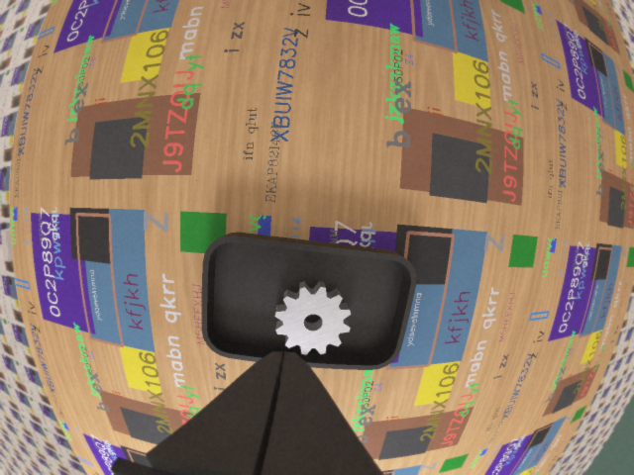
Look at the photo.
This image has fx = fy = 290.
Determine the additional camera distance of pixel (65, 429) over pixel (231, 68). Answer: about 0.035 m
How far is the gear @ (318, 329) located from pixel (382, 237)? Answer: about 0.084 m
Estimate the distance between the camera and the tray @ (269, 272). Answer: about 0.212 m
